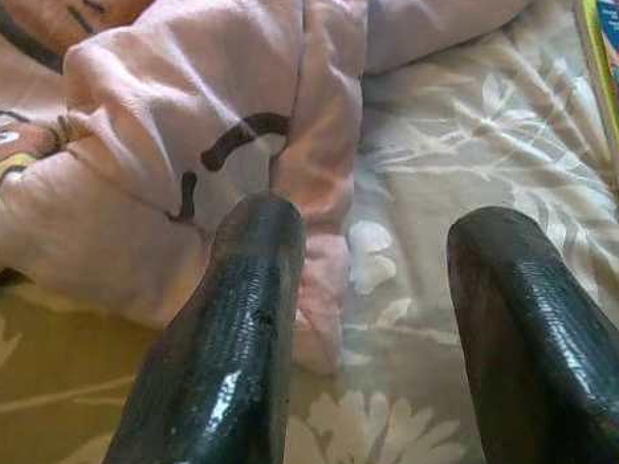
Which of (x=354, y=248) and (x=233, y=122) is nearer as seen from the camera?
(x=233, y=122)

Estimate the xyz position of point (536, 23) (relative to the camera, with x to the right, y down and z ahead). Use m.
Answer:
(0.160, -0.148, 0.362)

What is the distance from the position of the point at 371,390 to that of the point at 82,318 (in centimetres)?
14.4

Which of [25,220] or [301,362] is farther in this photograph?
[301,362]

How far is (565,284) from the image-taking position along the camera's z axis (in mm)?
70

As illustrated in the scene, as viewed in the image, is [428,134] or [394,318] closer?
[394,318]

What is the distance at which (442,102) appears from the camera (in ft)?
1.068

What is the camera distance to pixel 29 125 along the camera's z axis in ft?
0.762

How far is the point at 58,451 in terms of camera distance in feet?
0.847

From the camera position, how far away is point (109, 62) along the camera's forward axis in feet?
0.684

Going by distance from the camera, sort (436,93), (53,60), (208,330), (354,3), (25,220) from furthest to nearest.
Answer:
(436,93) > (53,60) > (354,3) > (25,220) > (208,330)

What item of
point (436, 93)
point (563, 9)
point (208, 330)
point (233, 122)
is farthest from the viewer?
point (563, 9)

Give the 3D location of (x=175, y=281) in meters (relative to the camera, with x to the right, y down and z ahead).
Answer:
(-0.056, 0.020, 0.227)

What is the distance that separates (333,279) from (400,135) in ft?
0.355

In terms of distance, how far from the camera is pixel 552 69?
13.41 inches

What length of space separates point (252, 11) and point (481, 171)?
15.7cm

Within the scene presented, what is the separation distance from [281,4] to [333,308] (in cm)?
14.0

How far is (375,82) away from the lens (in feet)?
1.087

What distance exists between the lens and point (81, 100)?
8.43 inches

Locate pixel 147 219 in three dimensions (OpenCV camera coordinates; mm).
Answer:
(-62, -5, 208)

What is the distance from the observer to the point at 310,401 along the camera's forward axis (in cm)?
26.2

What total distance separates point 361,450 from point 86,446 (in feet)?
0.423

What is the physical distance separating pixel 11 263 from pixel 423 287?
18.2 centimetres
